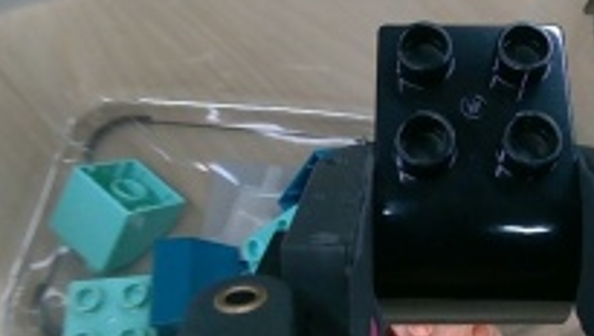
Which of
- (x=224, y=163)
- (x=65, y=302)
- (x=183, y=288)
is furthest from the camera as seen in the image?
(x=224, y=163)

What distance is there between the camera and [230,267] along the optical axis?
0.805ft

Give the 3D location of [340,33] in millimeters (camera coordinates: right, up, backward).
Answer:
(19, 57, -266)

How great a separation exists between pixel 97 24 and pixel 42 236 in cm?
9.2

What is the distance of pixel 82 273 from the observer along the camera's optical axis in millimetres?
276

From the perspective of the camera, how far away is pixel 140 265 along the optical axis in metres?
0.271

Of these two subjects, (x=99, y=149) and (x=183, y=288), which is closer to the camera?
(x=183, y=288)

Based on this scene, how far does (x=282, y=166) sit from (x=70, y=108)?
101mm

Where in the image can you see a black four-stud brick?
(473,169)

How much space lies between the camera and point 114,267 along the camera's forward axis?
26.6 cm

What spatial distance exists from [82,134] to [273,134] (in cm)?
8.6

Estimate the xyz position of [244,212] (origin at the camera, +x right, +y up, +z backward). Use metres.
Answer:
(-0.021, -0.019, -0.283)

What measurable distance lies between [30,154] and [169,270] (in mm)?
101

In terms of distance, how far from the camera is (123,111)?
1.029ft

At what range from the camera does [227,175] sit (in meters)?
0.294

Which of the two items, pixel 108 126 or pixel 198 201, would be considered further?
pixel 108 126

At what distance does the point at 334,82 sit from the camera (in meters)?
0.302

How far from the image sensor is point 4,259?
0.286m
